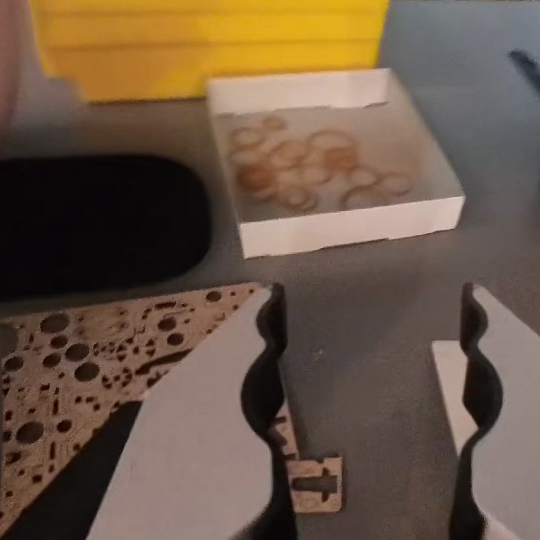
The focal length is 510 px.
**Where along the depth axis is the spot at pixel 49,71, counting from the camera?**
49.5cm.

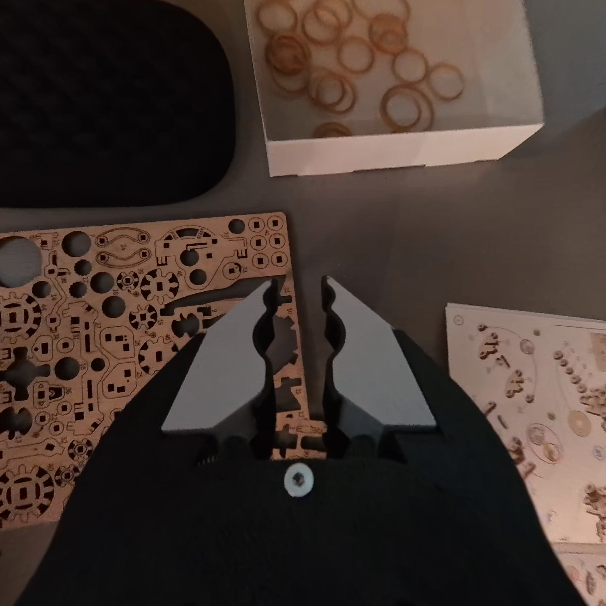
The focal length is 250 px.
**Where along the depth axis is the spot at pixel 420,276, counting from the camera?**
17.4cm.

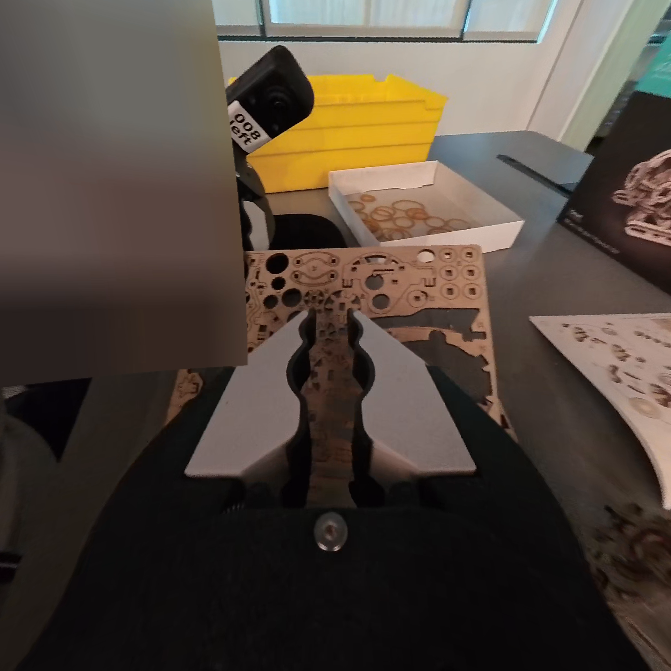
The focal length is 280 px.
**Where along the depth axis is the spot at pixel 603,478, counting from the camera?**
16.7cm.

